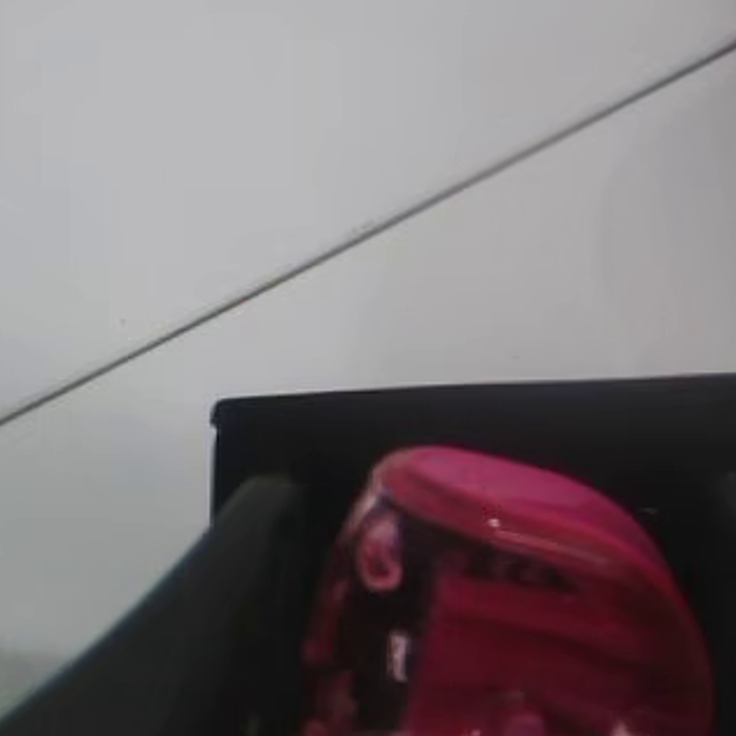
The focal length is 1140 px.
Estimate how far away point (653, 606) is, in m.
0.108
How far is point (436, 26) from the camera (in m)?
0.282
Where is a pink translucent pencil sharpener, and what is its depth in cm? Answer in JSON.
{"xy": [506, 662], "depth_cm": 10.7}
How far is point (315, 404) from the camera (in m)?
0.143
